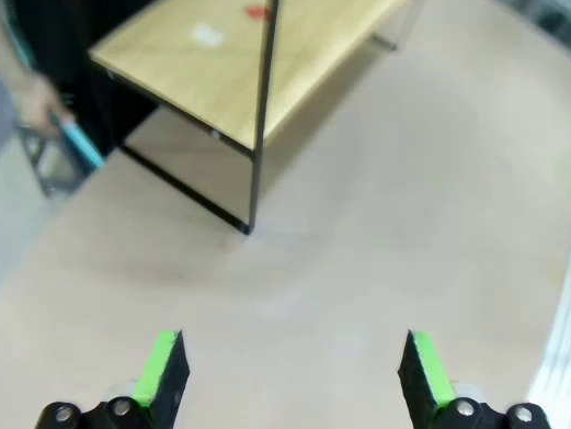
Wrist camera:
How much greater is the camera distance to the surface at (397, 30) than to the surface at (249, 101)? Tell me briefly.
0.316 meters farther.
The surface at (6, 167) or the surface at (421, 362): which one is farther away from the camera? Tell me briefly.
Looks like the surface at (6, 167).
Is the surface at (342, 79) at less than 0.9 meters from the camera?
yes
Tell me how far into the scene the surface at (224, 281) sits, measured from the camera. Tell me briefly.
Estimated at 0.414 meters.
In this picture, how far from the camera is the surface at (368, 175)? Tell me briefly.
The camera is 0.492 meters from the surface at (368, 175).
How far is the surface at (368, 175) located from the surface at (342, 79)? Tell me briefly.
The distance is about 0.165 meters.
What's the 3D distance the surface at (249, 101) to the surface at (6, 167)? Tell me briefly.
That's roughly 1.608 meters.
